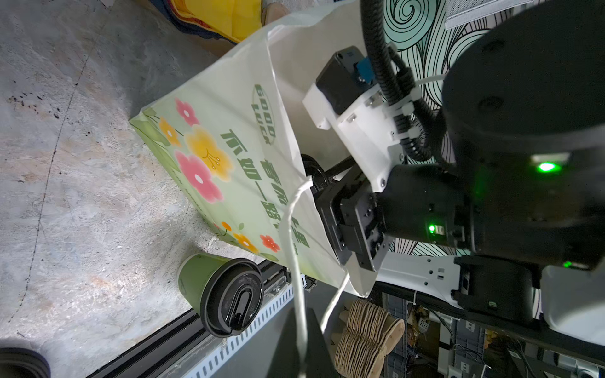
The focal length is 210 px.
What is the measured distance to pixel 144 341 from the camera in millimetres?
288

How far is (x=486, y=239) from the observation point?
127mm

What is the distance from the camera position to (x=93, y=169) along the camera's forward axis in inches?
9.47

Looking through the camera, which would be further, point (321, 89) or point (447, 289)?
point (447, 289)

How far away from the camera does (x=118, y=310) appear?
0.263 metres

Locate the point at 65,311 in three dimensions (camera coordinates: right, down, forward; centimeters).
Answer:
(-25.2, 12.0, 22.8)

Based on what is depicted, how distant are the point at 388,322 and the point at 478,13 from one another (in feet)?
2.463

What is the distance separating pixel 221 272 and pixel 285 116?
21.1 cm

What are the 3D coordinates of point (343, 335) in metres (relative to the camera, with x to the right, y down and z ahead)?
(0.147, 0.432, 0.684)

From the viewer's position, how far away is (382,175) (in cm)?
16.0

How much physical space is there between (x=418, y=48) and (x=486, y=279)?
57.7 cm

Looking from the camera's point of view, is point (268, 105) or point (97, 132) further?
point (97, 132)

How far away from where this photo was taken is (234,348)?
0.397 m

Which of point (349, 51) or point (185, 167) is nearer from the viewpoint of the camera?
point (349, 51)

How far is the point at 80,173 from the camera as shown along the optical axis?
0.765 feet

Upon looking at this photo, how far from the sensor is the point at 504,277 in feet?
0.891

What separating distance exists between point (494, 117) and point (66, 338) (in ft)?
1.300
